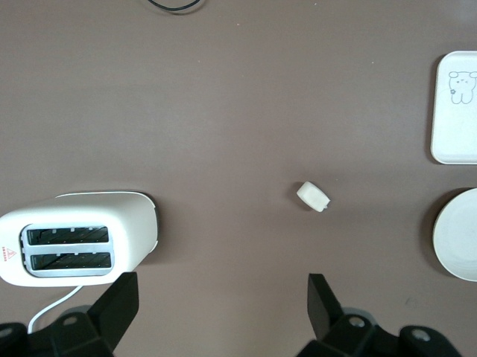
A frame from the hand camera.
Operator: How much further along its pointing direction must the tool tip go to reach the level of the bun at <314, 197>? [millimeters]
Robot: 402 millimeters along the approach axis.
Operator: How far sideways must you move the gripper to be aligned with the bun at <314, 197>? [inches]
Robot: Estimate: 6.1 inches right.
